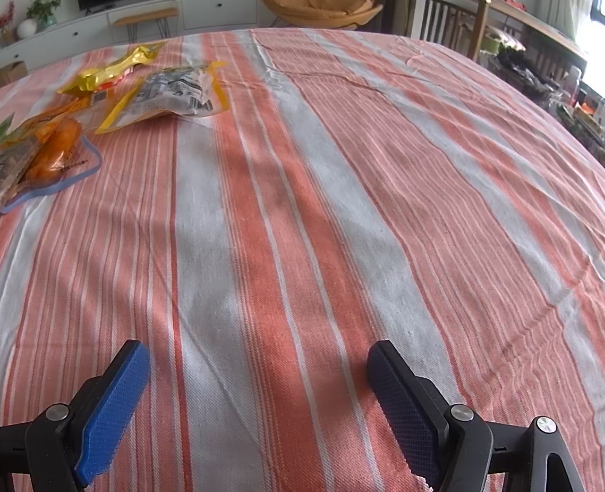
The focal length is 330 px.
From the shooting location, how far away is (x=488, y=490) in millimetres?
86

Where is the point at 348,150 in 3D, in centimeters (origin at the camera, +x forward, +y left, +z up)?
(21.4, -3.2, 6.4)

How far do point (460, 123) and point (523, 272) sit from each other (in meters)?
0.178

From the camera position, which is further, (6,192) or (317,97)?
(317,97)

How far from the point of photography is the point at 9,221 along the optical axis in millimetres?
147

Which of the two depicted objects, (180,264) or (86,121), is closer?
(180,264)

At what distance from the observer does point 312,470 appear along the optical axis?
0.299ft

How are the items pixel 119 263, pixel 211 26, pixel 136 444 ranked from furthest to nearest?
pixel 211 26, pixel 119 263, pixel 136 444

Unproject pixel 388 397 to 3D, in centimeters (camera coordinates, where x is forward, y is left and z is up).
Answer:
(9.4, -2.9, -4.7)

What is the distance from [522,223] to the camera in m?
0.188

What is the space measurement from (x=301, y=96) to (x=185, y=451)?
273 millimetres

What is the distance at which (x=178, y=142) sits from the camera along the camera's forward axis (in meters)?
0.207

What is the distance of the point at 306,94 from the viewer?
27.3cm

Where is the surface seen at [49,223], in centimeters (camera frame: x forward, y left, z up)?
(14.9, 14.6, 1.5)

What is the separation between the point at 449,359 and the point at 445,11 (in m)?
2.277

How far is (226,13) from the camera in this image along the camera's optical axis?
2.064 metres

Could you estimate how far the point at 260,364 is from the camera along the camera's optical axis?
0.377ft

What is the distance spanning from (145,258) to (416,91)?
31.4 centimetres

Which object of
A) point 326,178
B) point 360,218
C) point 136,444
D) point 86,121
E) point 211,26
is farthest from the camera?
point 211,26

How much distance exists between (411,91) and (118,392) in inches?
14.10

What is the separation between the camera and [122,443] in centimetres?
8.7

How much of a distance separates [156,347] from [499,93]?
1.719ft

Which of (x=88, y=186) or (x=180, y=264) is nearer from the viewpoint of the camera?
(x=180, y=264)
